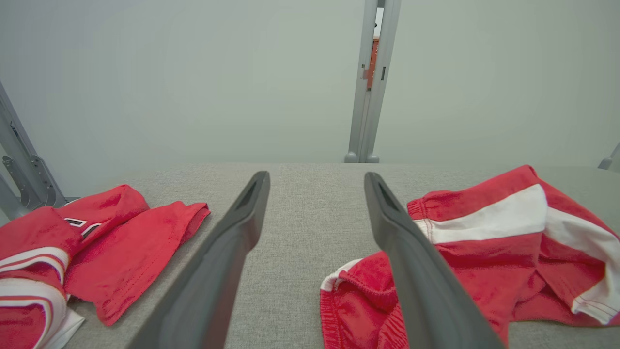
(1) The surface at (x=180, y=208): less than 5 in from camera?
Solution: no
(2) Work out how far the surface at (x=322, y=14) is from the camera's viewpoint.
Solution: 22.3 in
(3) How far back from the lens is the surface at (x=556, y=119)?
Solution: 28.1 in
